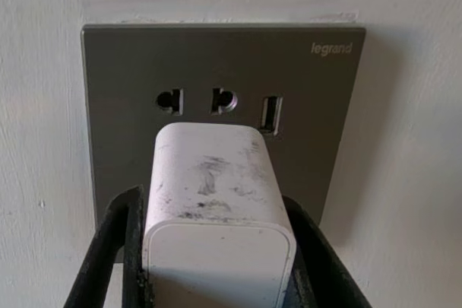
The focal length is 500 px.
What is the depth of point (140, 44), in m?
0.15
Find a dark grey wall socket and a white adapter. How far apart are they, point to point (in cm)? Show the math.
Dark grey wall socket: at (261, 77), depth ~ 15.8 cm
White adapter: at (217, 246), depth ~ 9.4 cm
Gap in the image plane ~ 5.6 cm
Depth gap = 15.8 - 9.4 = 6.4 cm
Straight-line distance = sqrt(gap in the image plane**2 + depth gap**2) = sqrt(5.6**2 + 6.4**2) = 8.5 cm
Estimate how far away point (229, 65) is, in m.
0.16
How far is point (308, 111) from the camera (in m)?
0.17
